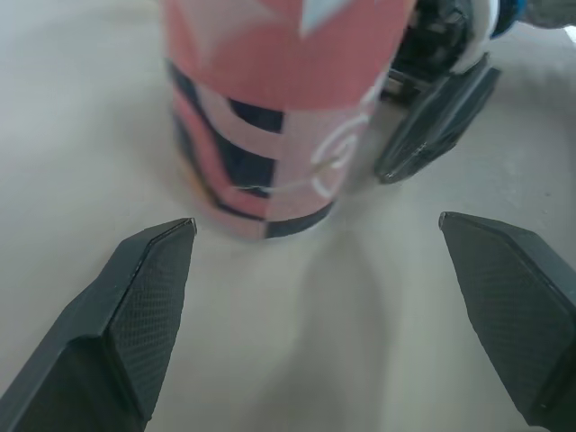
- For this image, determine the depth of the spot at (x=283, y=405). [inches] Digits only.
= 4.0
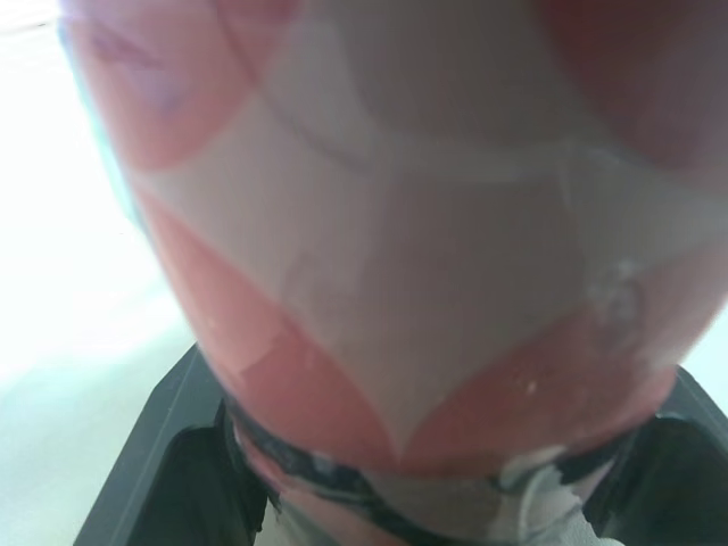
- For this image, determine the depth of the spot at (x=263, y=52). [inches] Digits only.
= 2.3
